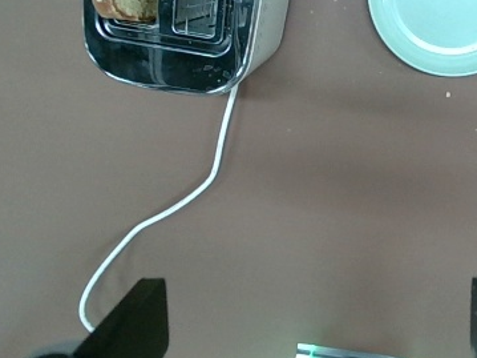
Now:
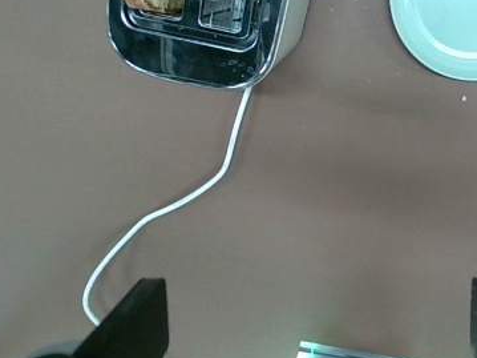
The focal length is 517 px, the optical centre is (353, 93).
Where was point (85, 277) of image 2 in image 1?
[81, 287]
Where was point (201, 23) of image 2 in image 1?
[175, 30]
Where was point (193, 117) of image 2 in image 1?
[180, 124]
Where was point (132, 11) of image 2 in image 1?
[106, 21]
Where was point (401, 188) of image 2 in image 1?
[390, 186]
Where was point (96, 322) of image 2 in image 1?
[93, 329]
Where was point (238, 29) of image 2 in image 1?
[212, 35]
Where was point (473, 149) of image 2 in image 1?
[460, 145]
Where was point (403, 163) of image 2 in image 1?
[390, 161]
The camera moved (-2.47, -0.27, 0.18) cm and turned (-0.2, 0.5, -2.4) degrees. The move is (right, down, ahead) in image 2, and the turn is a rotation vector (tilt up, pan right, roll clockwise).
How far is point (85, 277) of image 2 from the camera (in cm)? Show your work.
In image 1: (81, 287)
Lens distortion: small
With the camera's turn undone = (81, 287) rotated by (0.2, -0.5, 2.4) degrees = (68, 274)
Parallax in x = 68 - 85 = -17 px
Pixels from centre = 68 - 353 = -285 px
Depth = (focal length × move right - pixels from centre × move ahead) / parallax = (517 × (-2.47) - (-285) × 0.18) / (-17) = (-1276.99 - (-51.3)) / (-17) = -1225.69 / (-17) = 72.1 cm
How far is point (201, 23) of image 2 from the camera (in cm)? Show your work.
In image 1: (175, 30)
Lens distortion: small
With the camera's turn undone = (175, 30) rotated by (0.2, -0.5, 2.4) degrees = (173, 20)
Parallax in x = 173 - 201 = -28 px
Pixels from centre = 173 - 353 = -180 px
Depth = (focal length × move right - pixels from centre × move ahead) / parallax = (517 × (-2.47) - (-180) × 0.18) / (-28) = (-1276.99 - (-32.4)) / (-28) = -1244.59 / (-28) = 44.4 cm
